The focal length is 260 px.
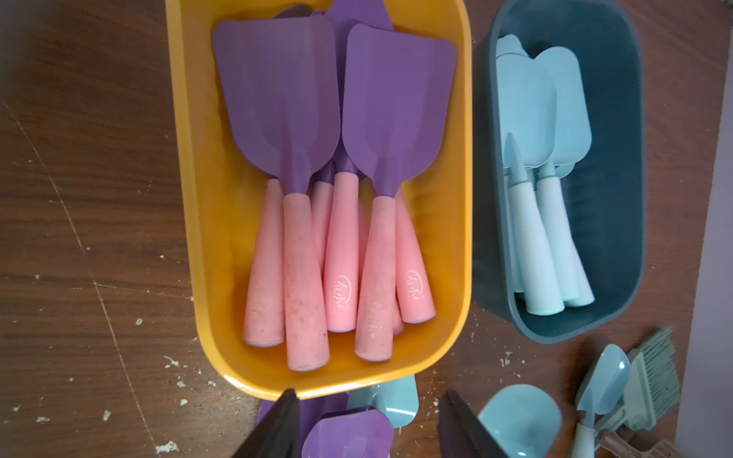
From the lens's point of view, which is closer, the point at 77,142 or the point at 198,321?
the point at 198,321

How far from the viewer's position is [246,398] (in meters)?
0.201

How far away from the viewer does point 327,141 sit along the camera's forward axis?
0.587ft

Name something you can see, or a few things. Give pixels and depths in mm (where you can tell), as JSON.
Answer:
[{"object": "yellow storage box", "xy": [185, 158], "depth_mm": 123}, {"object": "brown scoop", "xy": [635, 448]}]

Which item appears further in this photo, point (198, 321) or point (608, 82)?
point (608, 82)

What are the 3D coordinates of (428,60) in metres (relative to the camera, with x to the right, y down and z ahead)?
(0.043, -0.116, 0.177)

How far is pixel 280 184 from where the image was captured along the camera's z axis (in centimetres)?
17.9

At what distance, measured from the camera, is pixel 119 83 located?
16.5 cm

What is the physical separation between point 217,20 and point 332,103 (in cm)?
8.1

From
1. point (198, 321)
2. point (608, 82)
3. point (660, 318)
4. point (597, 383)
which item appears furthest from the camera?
point (660, 318)

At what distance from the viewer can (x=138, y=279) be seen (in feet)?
0.573

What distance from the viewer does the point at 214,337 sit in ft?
0.435

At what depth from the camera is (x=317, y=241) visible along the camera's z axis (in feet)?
0.587

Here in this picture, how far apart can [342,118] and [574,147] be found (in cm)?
21.5

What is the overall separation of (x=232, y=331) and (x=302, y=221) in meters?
0.074

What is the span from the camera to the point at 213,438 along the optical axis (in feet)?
0.640

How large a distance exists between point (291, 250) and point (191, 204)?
58mm

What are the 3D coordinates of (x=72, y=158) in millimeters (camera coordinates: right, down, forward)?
(-183, -48, 160)
